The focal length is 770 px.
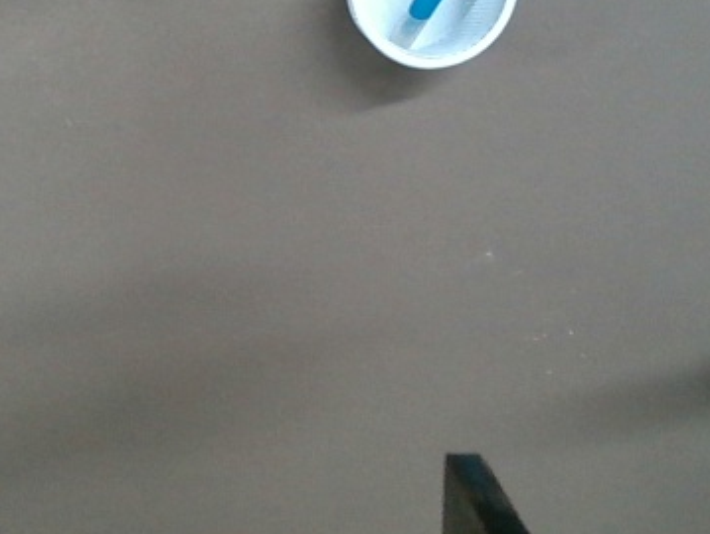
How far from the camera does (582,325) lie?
0.58 m

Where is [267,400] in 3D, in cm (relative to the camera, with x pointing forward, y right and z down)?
(57.8, -6.6, 10.0)

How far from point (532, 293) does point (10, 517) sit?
436mm

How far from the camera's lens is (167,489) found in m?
0.59

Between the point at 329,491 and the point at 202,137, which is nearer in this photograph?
the point at 202,137

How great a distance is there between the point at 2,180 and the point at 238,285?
0.601 ft

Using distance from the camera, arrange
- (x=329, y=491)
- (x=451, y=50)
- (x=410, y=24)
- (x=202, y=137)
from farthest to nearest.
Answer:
(x=329, y=491) > (x=202, y=137) > (x=410, y=24) > (x=451, y=50)

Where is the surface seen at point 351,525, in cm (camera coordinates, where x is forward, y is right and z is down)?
(61.5, -0.5, 20.0)

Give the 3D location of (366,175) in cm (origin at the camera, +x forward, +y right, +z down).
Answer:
(53.7, 0.7, -6.4)

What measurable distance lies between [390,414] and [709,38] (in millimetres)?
342

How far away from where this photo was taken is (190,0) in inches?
19.32

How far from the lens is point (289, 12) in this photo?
19.68 inches

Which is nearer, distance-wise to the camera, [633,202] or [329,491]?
[633,202]

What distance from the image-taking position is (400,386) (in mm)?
585

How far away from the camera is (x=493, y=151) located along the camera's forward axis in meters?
0.54

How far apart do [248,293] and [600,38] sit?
0.977 feet

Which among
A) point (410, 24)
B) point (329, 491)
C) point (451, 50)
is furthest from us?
point (329, 491)

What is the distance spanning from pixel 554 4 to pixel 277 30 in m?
0.18

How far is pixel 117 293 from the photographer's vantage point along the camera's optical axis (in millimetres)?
543

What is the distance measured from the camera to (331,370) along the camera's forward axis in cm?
57.6

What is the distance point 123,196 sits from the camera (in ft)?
1.72

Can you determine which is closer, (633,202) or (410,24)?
(410,24)

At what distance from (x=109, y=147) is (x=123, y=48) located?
0.226 ft
